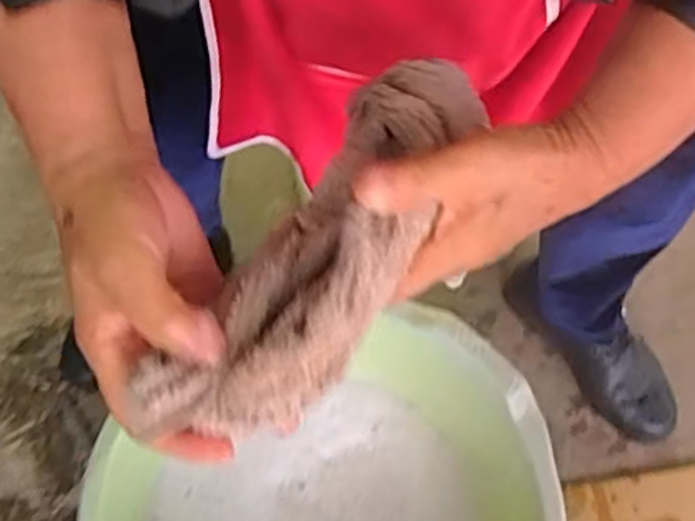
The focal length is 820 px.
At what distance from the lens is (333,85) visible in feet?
2.050

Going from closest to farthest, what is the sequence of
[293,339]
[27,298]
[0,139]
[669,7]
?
[293,339] → [669,7] → [27,298] → [0,139]

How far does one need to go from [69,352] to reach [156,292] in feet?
2.159

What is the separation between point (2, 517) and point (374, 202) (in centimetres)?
69.1

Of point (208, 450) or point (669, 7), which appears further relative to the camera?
point (669, 7)

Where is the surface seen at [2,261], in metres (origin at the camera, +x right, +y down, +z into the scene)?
(-0.432, 0.001, 1.013)

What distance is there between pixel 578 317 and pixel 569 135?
1.670 ft

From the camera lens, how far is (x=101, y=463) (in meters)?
0.702

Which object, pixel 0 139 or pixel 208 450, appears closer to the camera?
pixel 208 450

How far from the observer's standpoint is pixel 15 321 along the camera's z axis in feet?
3.187

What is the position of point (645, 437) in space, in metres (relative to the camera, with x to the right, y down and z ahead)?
(0.331, 0.197, 0.926)

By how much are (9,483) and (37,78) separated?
2.133ft

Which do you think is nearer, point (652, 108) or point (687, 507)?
point (652, 108)

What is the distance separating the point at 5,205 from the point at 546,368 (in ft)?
2.350

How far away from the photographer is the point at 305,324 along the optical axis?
0.316 meters

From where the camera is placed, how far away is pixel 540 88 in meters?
0.599

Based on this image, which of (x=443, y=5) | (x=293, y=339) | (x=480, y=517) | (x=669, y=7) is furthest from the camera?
(x=480, y=517)

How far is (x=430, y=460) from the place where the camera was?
85.5 centimetres

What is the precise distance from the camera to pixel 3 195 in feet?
3.512

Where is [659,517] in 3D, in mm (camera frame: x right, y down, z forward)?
(334, 275, 892)

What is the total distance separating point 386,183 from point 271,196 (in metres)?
0.767

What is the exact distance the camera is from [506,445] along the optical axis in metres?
0.856

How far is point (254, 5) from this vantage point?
56.2cm
